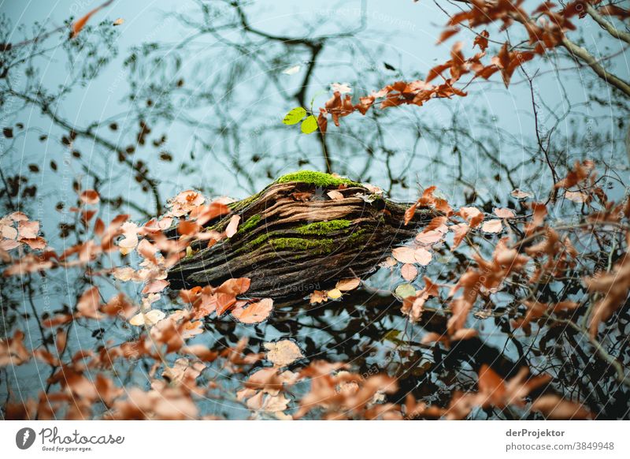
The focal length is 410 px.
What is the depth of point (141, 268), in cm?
84.4
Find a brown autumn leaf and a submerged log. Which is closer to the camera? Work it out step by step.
Brown autumn leaf: pixel (283, 352), depth ≈ 69.3 cm
Submerged log: pixel (301, 237), depth ≈ 83.5 cm
Compare the depths: 69.3 < 83.5
Closer to the camera: brown autumn leaf
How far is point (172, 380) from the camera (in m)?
0.637
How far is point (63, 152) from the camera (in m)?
0.808
